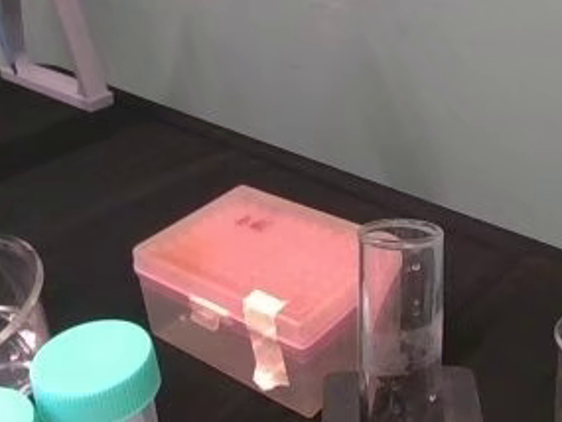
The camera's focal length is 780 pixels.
Along the camera's viewing axis, pixel (194, 156) is 25 inches out.
Along the camera's viewing axis, pixel (284, 71) is 40 inches out.
Along the camera's viewing axis, pixel (259, 109) is 43 inches out.
Along the camera's viewing axis, pixel (174, 288) is 16 inches out.
